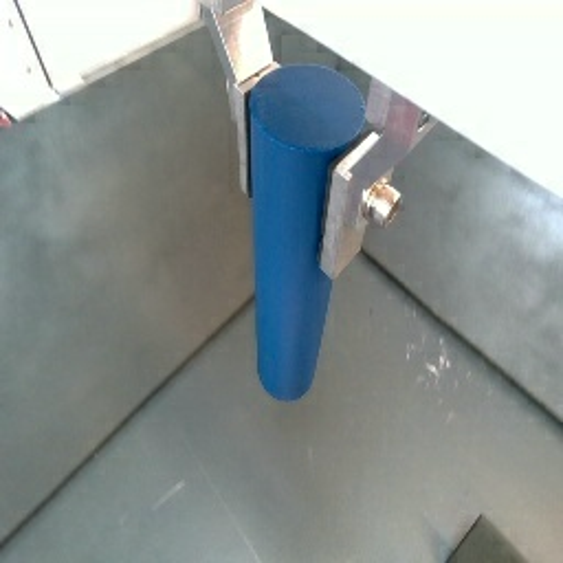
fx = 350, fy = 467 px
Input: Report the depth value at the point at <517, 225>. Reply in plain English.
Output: About 32.3 cm from the camera.
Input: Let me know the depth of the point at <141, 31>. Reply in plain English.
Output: I'd say 74.9 cm.
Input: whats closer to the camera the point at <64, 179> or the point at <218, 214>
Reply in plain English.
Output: Should be the point at <64, 179>.
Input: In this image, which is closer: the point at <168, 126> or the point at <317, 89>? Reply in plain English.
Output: The point at <317, 89>, I think.
